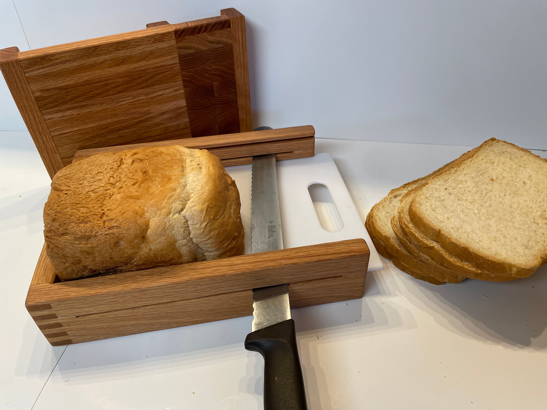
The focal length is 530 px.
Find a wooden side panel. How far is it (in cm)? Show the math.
Position in the image: (200, 277)
Endpoints: (25, 305), (367, 253)
Size in pixels = √((367 - 25)² + (305 - 253)²) = 346 px
Physical size ≈ 31.7 cm
Depth = focal length · physical size / size in pixels = 530 · 31.7 / 346 = 48.6 cm
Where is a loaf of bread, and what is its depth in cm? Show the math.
Position in the image: (140, 211)
Endpoints: (44, 223), (239, 200)
Size in pixels = √((239 - 44)² + (223 - 200)²) = 196 px
Physical size ≈ 18.2 cm
Depth = focal length · physical size / size in pixels = 530 · 18.2 / 196 = 49.2 cm
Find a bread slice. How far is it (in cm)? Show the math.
Position in the image: (436, 247)
Endpoints: (397, 216), (512, 280)
Size in pixels = √((512 - 397)² + (280 - 216)²) = 132 px
Physical size ≈ 13.3 cm
Depth = focal length · physical size / size in pixels = 530 · 13.3 / 132 = 53.4 cm
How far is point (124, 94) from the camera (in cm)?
63.5
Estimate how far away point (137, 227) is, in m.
0.473
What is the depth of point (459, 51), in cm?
66.0
